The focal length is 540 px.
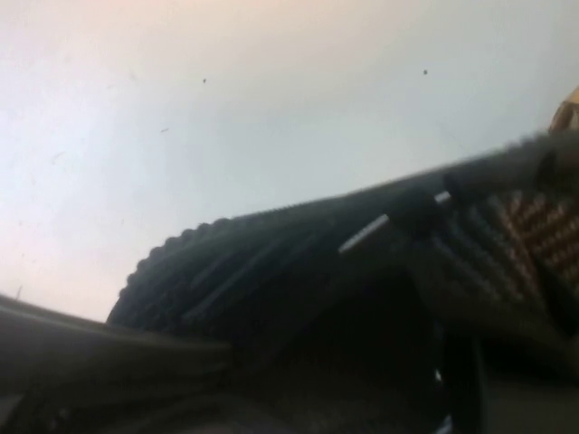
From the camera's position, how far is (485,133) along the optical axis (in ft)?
1.207

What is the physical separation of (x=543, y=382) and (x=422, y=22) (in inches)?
13.53

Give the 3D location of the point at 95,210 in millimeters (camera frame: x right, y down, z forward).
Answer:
(-154, -11, 450)

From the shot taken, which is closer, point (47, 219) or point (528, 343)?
point (528, 343)

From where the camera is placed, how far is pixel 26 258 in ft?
1.544

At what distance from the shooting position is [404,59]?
0.387m

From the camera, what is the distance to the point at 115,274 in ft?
1.448

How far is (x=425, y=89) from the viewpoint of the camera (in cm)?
38.3

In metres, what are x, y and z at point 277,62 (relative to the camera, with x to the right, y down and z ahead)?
(-0.004, -0.119, 0.405)

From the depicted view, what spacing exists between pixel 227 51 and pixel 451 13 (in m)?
0.162

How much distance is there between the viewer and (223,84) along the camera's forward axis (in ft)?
1.365

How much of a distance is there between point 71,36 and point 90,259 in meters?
0.184

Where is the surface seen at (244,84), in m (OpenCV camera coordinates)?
(-0.028, -0.105, 0.412)

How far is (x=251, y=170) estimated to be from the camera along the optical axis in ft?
1.359

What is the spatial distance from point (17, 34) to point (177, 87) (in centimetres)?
16.3

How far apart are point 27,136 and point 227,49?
0.639ft

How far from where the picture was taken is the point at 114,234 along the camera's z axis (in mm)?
443

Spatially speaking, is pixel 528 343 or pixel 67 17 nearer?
pixel 528 343

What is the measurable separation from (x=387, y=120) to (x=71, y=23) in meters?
0.273

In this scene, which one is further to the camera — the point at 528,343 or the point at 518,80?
the point at 518,80

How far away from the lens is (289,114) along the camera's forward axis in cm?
40.7
